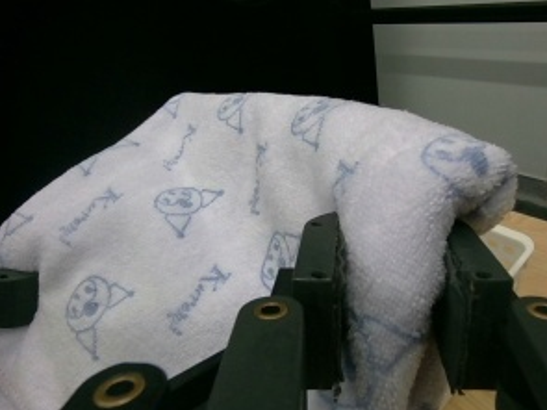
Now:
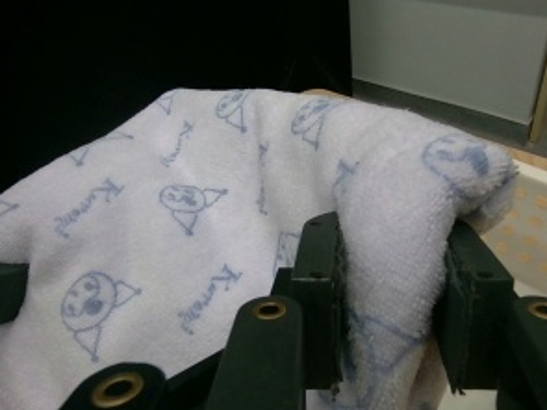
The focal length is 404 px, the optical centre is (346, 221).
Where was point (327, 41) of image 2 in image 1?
hidden
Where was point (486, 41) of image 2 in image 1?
[502, 109]
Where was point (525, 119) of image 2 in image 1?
[544, 176]
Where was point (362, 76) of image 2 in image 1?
hidden
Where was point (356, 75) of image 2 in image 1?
hidden
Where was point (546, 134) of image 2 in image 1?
out of view
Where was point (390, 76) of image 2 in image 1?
hidden
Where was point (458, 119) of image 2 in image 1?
hidden
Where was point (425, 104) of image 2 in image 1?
hidden
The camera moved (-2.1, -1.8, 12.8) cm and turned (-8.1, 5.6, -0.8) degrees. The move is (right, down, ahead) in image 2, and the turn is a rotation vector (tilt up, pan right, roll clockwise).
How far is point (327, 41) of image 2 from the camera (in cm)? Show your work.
Same point in image 1: hidden, so can't triangulate
Estimated depth ≈ 126.1 cm
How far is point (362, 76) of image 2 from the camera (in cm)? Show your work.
Same point in image 1: hidden, so can't triangulate
Estimated depth ≈ 156.0 cm
